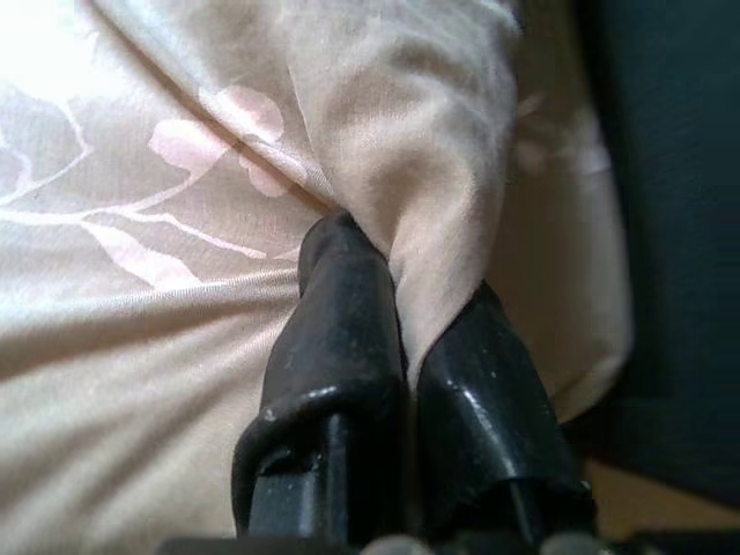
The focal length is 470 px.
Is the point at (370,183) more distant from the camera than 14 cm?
No.
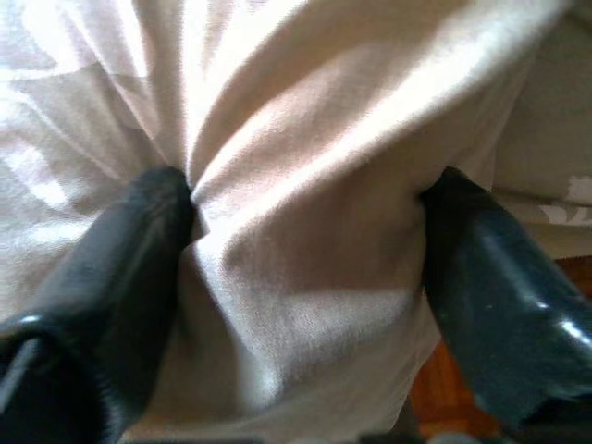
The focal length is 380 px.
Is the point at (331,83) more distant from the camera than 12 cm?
No.
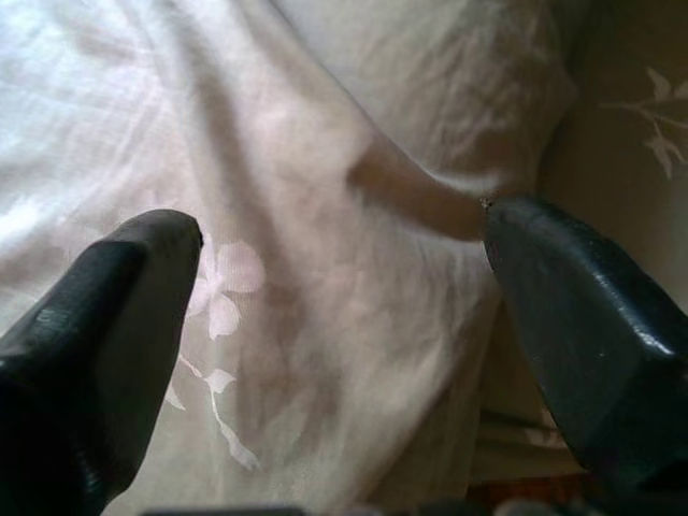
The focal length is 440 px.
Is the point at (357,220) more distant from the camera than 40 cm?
No.
